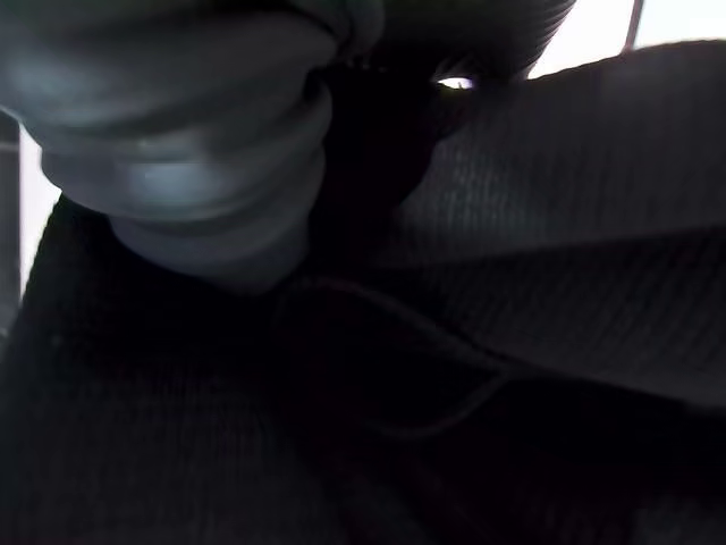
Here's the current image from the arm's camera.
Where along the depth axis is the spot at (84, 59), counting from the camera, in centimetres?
about 4.9 cm
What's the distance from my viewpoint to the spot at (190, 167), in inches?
about 2.5 in
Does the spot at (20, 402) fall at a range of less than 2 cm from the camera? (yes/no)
no
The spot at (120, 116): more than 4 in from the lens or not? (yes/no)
no
